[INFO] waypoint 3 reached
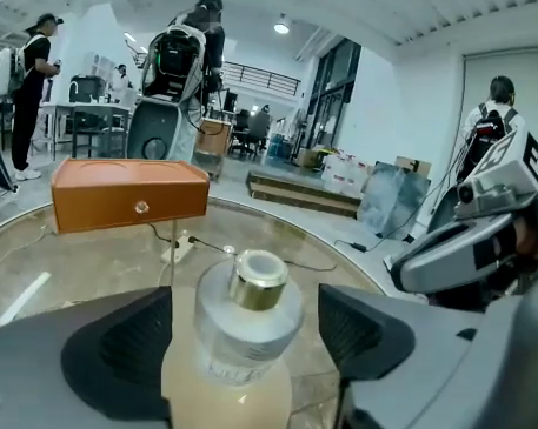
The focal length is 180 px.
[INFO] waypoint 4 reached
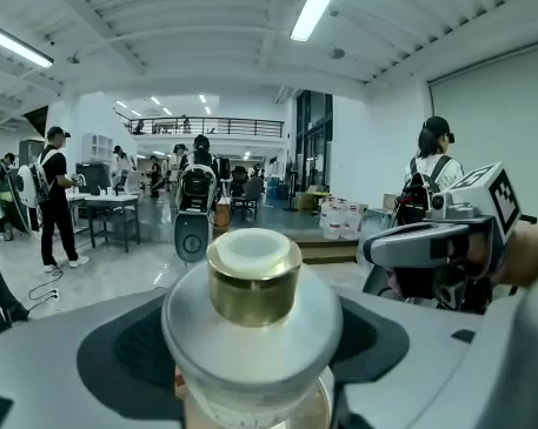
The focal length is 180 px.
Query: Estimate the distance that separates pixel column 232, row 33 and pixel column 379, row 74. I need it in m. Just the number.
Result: 2.38
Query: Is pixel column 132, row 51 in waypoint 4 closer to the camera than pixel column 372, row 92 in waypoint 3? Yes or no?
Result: Yes.
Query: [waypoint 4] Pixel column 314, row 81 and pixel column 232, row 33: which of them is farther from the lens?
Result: pixel column 314, row 81
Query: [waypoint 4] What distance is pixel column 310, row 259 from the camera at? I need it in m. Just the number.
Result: 2.42
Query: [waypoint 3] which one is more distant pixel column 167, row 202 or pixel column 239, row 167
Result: pixel column 239, row 167
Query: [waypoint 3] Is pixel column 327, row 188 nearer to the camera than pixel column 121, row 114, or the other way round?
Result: pixel column 121, row 114
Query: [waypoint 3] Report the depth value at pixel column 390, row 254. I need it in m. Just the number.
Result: 1.61
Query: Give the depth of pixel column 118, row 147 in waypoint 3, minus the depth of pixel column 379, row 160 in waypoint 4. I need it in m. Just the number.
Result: -0.89
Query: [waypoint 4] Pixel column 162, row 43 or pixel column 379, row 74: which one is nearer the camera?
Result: pixel column 162, row 43
